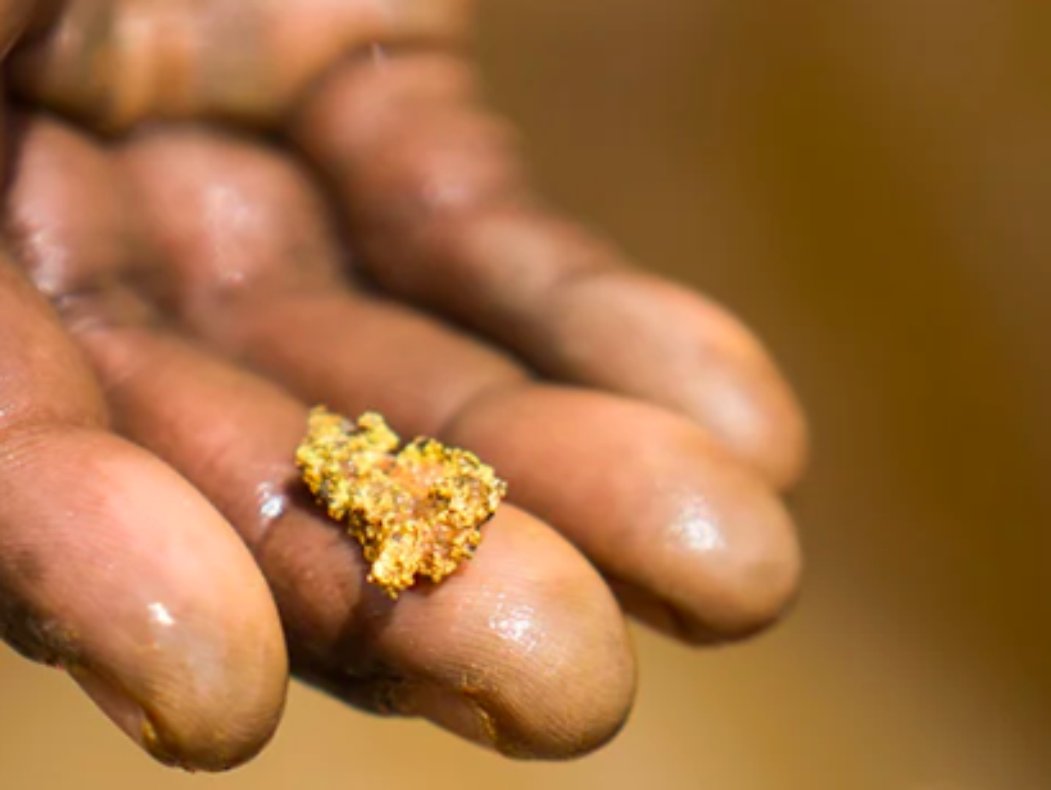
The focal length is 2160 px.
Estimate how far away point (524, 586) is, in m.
0.13
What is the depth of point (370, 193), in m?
0.17
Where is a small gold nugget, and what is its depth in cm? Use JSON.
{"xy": [398, 496], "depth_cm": 12.5}
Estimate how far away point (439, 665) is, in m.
0.13
